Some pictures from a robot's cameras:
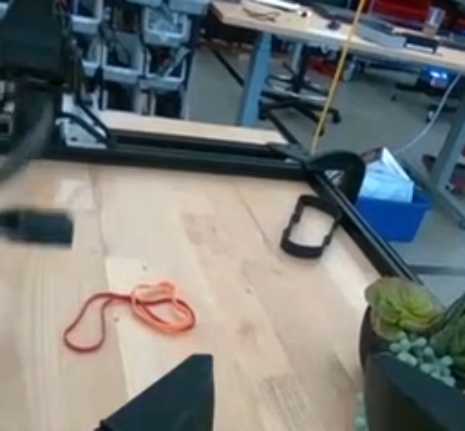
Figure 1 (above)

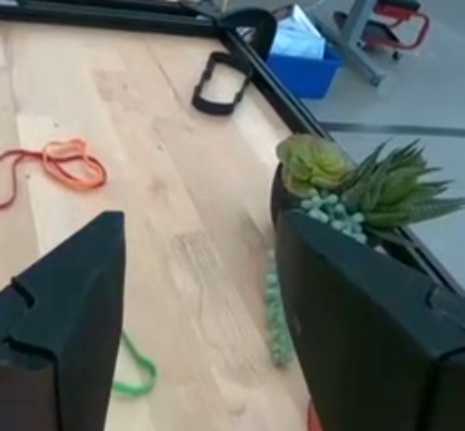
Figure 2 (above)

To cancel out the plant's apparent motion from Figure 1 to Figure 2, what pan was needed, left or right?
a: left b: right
a
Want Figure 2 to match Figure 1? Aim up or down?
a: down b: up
b
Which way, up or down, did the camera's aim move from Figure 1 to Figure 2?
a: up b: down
b
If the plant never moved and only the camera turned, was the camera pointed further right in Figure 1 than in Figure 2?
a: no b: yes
a
